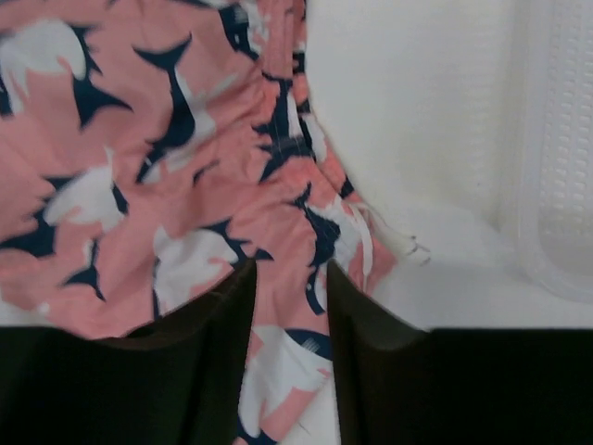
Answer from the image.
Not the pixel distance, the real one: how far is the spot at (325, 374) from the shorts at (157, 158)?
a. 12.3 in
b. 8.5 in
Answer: b. 8.5 in
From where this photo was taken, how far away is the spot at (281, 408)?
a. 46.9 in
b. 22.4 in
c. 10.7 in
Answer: c. 10.7 in
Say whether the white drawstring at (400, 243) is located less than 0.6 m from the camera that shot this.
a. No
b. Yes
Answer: b. Yes
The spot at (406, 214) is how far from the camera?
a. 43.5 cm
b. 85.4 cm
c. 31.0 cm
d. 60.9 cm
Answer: c. 31.0 cm
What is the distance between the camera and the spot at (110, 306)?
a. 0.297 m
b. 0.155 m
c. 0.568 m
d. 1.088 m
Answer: a. 0.297 m
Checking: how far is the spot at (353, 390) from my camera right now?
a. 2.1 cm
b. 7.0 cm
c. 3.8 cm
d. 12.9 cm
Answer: b. 7.0 cm
